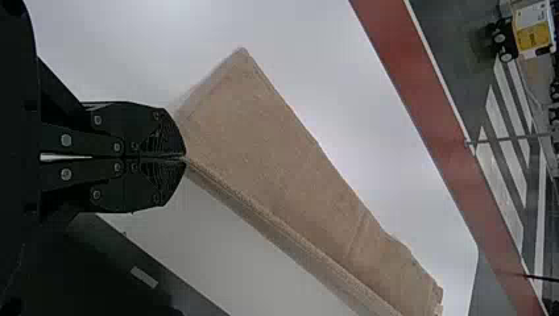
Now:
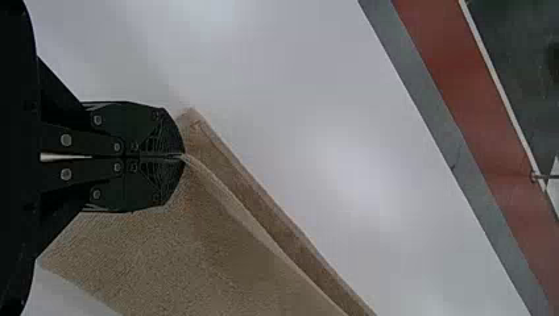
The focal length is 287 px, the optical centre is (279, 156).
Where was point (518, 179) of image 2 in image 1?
[455, 147]
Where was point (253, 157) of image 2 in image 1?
[276, 85]
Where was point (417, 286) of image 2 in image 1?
[388, 191]
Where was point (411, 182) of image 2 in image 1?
[379, 115]
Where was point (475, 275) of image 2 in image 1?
[427, 189]
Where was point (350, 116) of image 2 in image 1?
[335, 62]
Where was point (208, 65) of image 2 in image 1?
[242, 16]
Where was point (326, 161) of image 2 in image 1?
[322, 93]
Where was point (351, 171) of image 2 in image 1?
[339, 102]
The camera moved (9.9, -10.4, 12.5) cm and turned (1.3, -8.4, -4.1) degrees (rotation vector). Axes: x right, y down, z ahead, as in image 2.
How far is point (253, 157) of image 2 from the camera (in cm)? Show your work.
Same point in image 1: (276, 85)
Lens distortion: small
Corrected for the turn = (276, 85) rotated by (-1.3, 8.4, 4.1) degrees = (323, 93)
Parallax in x = 323 - 253 = 70 px
Pixels from centre = 323 - 279 = 44 px
Depth = (focal length * move right - pixels from centre * move ahead) / parallax = (287 * 9.9 - 44 * 12.5) / 70 = (2841.3 - 550) / 70 = 2291.3 / 70 = 32.7 cm
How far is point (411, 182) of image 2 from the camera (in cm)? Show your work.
Same point in image 1: (379, 115)
Lens distortion: small
Corrected for the turn = (379, 115) rotated by (-1.3, 8.4, 4.1) degrees = (431, 128)
Parallax in y = 128 - 182 = -54 px
Pixels from centre = 128 - 156 = -28 px
Depth = (focal length * move down - pixels from centre * move ahead) / parallax = (287 * (-10.4) - (-28) * 12.5) / (-54) = (-2984.8 - (-350)) / (-54) = -2634.8 / (-54) = 48.8 cm
